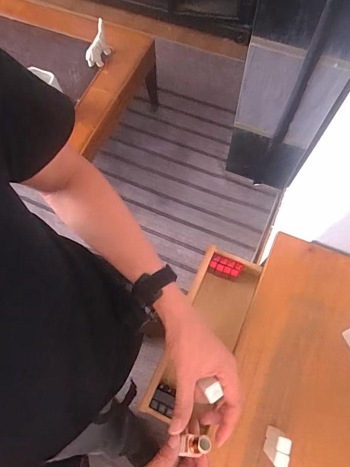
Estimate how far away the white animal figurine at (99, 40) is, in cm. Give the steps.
Endpoints: (103, 23), (88, 64)
Actual span ~ 18.9 cm
Span in pixels = sqrt((103 - 88)**2 + (64 - 23)**2) = 44 px
Focal length ~ 320 px
Distance from the camera = focal length * actual span / span in pixels = 320 * 18.9 / 44 = 137.5 cm
